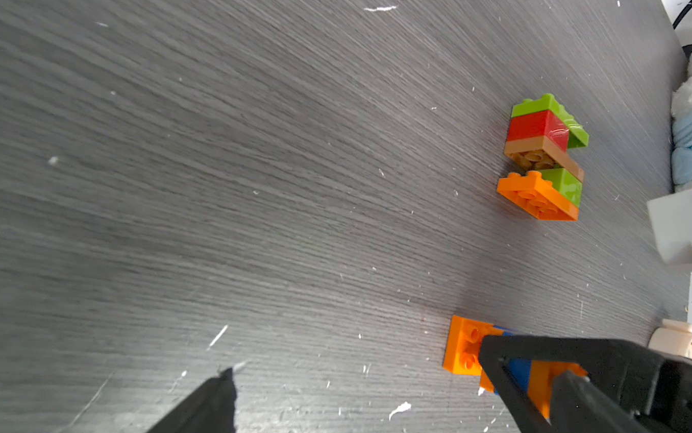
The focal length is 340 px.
Camera-wise, the spot at pixel <438, 399> or the spot at pixel <120, 75>, which is closer?
spot at pixel <120, 75>

The spot at pixel <659, 111> or the spot at pixel <418, 219>: which one is nearer the camera?
spot at pixel <418, 219>

distance from the spot at pixel <659, 111> to the spot at pixel <318, 152> (mm)? Number only.
549

What distance is the spot at pixel <404, 312> from the camera at (mm)? Number only.
199

From the camera's viewpoint, is the spot at pixel <439, 39> closer in than the spot at pixel <318, 152>? True or false?
false

